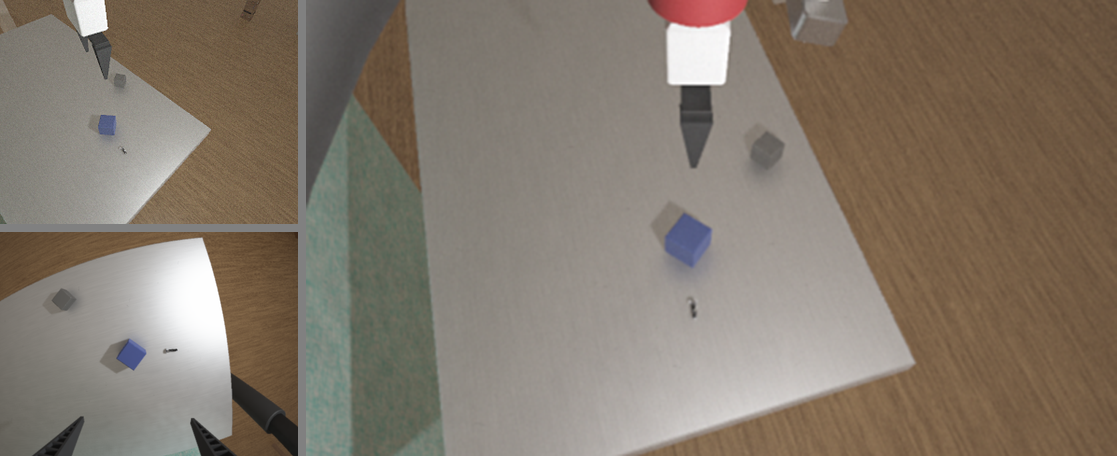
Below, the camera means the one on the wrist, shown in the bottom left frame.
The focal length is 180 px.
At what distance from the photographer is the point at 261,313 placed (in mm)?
1219

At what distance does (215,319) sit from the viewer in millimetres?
377

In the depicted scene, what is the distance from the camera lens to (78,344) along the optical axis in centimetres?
36.7

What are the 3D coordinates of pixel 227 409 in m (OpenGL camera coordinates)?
(0.211, -0.170, -0.418)

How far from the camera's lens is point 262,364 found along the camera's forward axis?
4.236 ft

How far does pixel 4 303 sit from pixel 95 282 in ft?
0.832

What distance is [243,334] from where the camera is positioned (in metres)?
1.237

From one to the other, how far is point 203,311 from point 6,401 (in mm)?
579

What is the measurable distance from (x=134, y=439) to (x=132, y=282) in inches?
14.94

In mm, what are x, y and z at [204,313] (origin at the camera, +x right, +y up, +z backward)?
(122, 67, -374)

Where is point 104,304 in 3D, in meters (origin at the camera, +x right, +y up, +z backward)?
(-0.091, 0.083, -0.357)

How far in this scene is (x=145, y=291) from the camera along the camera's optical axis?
0.359 metres

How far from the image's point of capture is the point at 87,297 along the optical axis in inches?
13.87

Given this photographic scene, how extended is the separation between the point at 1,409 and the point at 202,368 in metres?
0.586

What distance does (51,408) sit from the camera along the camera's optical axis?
388mm

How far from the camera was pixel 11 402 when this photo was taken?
0.379m
